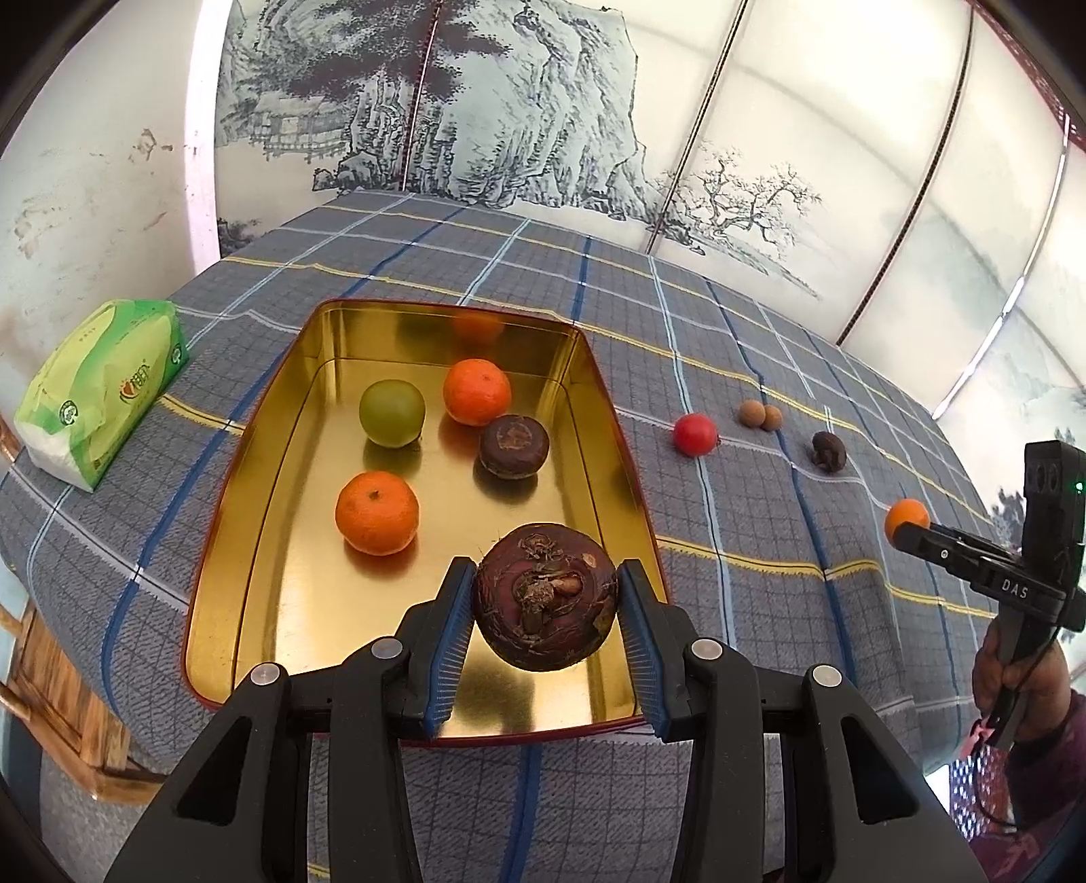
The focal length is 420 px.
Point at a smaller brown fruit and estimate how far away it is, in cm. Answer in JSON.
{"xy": [514, 446], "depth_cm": 22.3}
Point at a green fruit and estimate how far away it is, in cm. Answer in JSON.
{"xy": [391, 412], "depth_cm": 20.7}
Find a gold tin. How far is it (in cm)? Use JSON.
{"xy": [238, 489], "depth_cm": 14.2}
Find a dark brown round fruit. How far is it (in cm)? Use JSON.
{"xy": [544, 596], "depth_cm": 10.3}
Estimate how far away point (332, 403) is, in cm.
23.8
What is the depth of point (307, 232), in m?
0.41
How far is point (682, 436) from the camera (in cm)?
28.1
